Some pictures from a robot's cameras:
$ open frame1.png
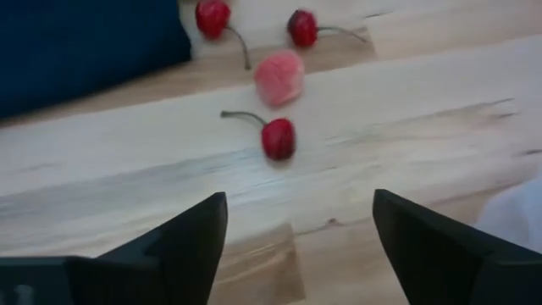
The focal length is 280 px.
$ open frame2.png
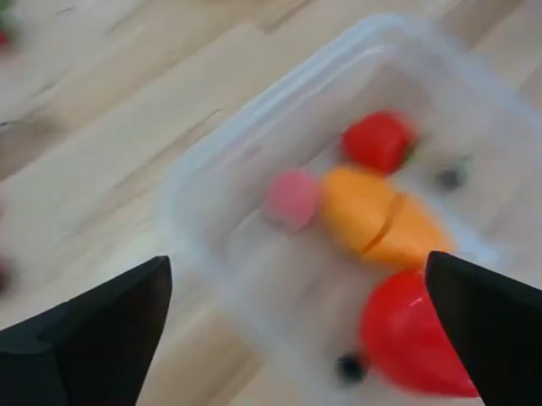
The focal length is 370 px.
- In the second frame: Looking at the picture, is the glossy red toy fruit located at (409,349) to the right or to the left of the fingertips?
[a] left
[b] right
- b
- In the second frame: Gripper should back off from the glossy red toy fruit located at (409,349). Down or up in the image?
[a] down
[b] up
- b
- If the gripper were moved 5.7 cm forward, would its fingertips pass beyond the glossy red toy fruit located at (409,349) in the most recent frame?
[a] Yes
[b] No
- a
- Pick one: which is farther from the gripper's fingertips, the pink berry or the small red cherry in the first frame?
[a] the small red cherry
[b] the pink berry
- b
